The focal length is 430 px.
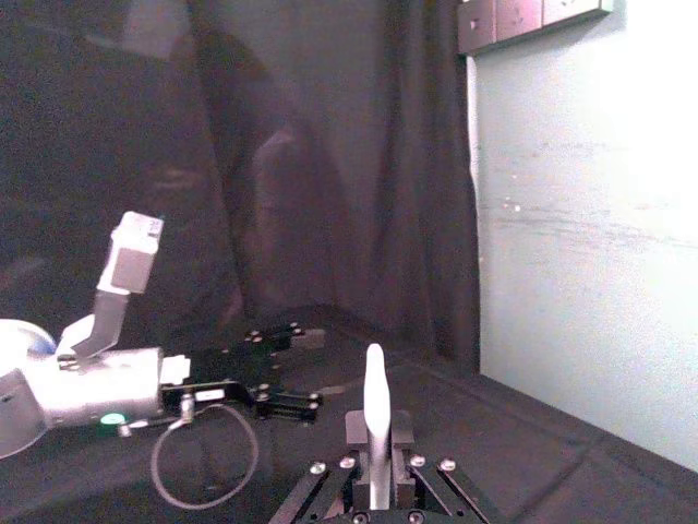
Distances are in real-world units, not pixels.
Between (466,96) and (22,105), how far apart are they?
760mm

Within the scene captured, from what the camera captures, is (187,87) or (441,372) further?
(187,87)

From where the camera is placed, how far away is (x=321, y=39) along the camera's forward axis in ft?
2.570

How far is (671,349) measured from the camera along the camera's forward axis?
648 millimetres

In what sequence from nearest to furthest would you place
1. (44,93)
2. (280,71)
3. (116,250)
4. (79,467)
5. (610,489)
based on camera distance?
(116,250)
(610,489)
(79,467)
(44,93)
(280,71)

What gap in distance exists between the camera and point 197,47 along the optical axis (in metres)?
0.713

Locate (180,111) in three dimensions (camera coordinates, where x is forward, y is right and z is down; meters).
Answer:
(0.725, -0.285, -0.256)

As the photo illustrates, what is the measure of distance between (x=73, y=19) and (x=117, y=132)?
0.553 ft

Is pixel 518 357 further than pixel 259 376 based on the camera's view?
Yes

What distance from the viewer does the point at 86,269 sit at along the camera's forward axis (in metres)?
0.724

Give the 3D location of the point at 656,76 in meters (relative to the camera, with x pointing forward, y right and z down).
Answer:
(0.600, 0.433, -0.262)

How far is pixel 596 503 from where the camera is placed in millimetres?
355

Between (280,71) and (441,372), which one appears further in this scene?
(280,71)

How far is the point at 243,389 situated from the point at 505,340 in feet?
2.268

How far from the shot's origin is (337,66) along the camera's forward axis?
80.3 cm

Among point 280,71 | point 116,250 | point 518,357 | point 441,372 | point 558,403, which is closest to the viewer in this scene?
point 116,250

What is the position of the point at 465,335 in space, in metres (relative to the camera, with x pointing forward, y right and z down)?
(0.925, 0.252, 0.157)

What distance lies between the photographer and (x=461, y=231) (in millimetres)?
883

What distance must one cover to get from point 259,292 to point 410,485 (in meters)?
0.762

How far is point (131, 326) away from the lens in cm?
77.7

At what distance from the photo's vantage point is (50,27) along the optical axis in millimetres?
635

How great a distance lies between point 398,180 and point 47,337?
26.12 inches

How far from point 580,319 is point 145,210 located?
2.588ft
